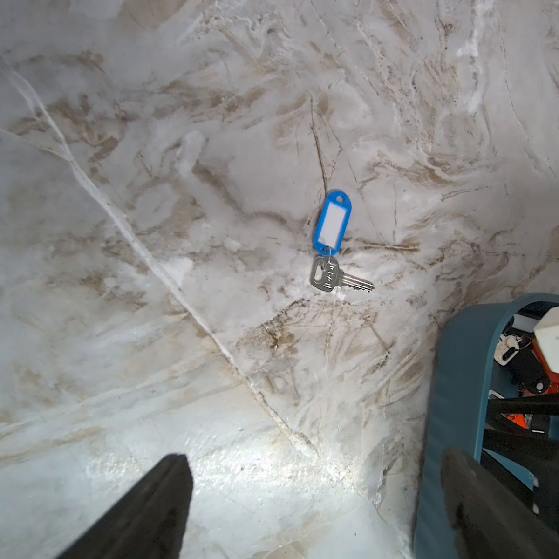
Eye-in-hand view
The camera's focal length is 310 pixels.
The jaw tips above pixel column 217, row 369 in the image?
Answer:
No.
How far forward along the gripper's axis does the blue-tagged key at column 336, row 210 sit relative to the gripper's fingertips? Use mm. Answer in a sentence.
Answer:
Along the tool axis, the blue-tagged key at column 336, row 210 sits beyond the tool tip by 170 mm.
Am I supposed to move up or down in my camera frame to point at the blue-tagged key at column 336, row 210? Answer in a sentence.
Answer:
In the gripper's camera frame, the direction toward the blue-tagged key at column 336, row 210 is up.
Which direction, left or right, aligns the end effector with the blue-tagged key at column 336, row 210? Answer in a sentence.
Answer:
Aligning the TCP with the blue-tagged key at column 336, row 210 requires a shift to the right.
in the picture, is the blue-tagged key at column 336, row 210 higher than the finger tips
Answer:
Yes.
